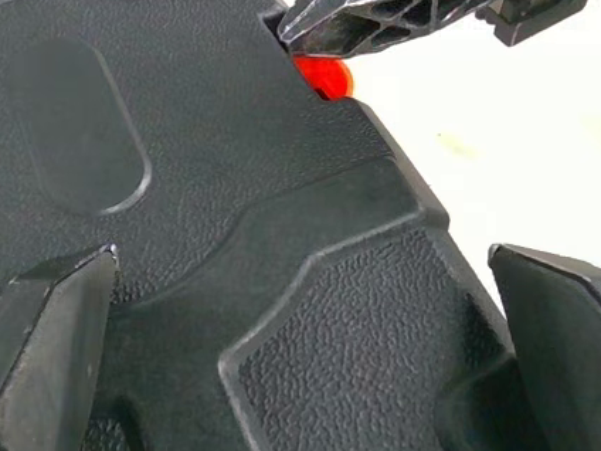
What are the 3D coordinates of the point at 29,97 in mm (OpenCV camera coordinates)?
(-65, -31, 129)

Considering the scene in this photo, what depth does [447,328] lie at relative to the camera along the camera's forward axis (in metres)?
0.104

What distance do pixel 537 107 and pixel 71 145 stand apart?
0.171 m

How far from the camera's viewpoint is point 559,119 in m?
0.214

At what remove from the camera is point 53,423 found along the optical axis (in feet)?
0.228

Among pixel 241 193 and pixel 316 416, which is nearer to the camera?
pixel 316 416

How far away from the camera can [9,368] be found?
6.0cm

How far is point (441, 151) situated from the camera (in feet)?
0.648

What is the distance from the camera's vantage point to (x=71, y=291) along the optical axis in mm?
79

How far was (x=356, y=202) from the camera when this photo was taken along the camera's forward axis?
117 millimetres

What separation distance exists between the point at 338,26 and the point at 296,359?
0.088 m

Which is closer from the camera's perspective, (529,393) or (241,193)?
(529,393)

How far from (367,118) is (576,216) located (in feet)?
0.316

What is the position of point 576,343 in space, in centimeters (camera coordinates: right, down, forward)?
(3.7, 1.6, 7.8)

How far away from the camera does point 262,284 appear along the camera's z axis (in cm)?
10.4

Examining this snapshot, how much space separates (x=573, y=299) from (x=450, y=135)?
0.431ft

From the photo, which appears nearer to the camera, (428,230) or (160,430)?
(160,430)

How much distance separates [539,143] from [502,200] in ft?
0.109

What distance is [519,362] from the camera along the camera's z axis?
0.094 metres

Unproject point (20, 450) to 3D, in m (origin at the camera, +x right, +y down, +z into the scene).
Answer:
(-0.032, 0.025, 0.060)

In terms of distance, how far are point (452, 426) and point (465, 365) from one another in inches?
0.46

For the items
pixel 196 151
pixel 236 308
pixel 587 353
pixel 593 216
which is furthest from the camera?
pixel 593 216

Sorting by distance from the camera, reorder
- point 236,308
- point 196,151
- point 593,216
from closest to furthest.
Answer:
point 236,308
point 196,151
point 593,216
